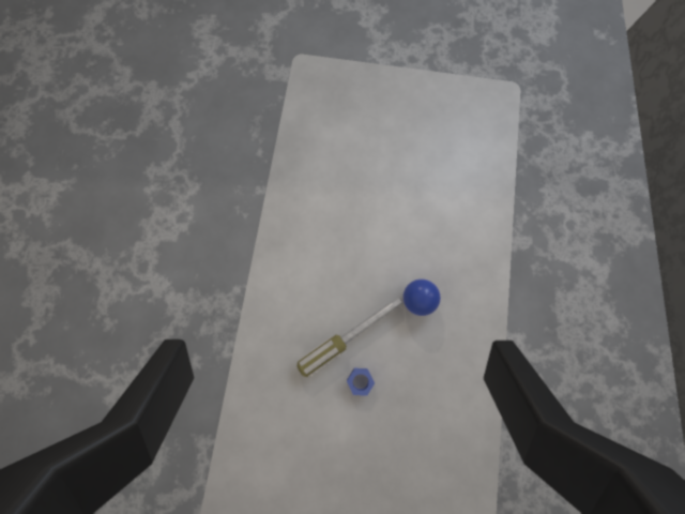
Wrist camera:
How far does the camera sit from the nut near (364, 390)?
The depth is 0.366 m.
The screwdriver near (339, 343) is how far from the nut near (364, 390)?
About 0.055 m, straight-line.
Ranking the point at (651, 280) and the point at (552, 18) by distance from the camera, which comes out farther?
That would be the point at (552, 18).
What distance separates the point at (468, 303) from the ball near (422, 297)?
My estimate is 0.073 m.
Report the depth value at the screwdriver near (339, 343).
Maybe 0.369 m.
what depth is the ball near (422, 297) at
It's roughly 0.359 m from the lens.
How far does the point at (468, 303) lie from the point of view of this shot?
0.397 m from the camera.
Is the camera closer to the point at (125, 499) than to the point at (210, 54)?
yep
